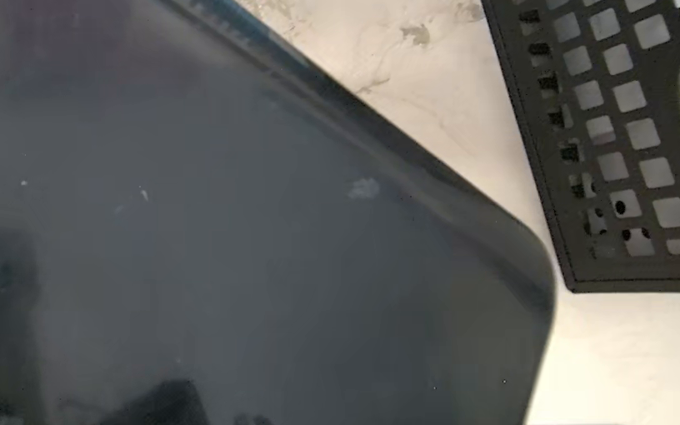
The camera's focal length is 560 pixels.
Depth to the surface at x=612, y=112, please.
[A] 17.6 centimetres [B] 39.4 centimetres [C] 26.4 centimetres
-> B
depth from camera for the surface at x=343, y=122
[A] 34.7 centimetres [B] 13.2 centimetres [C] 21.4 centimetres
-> B
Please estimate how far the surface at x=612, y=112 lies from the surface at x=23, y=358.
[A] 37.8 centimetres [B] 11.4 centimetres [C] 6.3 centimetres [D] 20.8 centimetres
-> A
